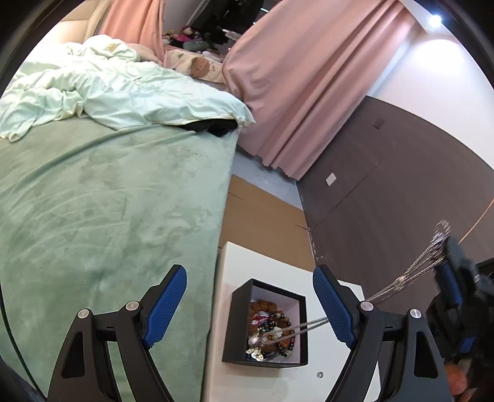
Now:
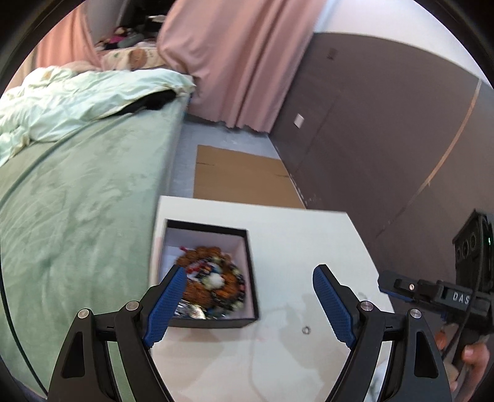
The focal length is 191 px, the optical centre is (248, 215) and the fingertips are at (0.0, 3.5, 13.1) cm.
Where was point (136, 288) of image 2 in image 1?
[201, 327]
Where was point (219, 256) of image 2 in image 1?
[278, 312]
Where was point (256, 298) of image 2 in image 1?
[307, 350]
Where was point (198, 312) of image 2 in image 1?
[259, 355]
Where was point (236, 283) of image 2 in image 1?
[289, 335]
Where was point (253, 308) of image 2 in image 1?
[300, 356]
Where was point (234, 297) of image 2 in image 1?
[287, 346]
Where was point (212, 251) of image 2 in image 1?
[271, 306]
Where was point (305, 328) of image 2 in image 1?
[319, 373]
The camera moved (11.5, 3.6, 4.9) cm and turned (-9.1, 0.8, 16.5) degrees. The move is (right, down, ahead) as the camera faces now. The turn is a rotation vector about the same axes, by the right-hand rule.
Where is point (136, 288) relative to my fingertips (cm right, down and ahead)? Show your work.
In image 1: (201, 327)
Lens distortion: too large to triangulate
Depth ≈ 19.8 cm
Right of the camera ≈ -14.2 cm
Down from the camera ≈ 9.3 cm
Offset = (right, down, depth) − fingertips = (-14.2, 9.3, 19.8) − (0.0, 3.5, 13.1) = (-14.2, 5.8, 6.7) cm
Between the fingers? no
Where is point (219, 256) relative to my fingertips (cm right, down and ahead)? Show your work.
In image 1: (278, 312)
Lens distortion: too large to triangulate
Depth ≈ 22.9 cm
Right of the camera ≈ -3.6 cm
Down from the camera ≈ 5.1 cm
Offset = (right, down, depth) − fingertips = (-3.6, 5.1, 22.9) − (0.0, 3.5, 13.1) = (-3.6, 1.6, 9.8) cm
Between the fingers? no
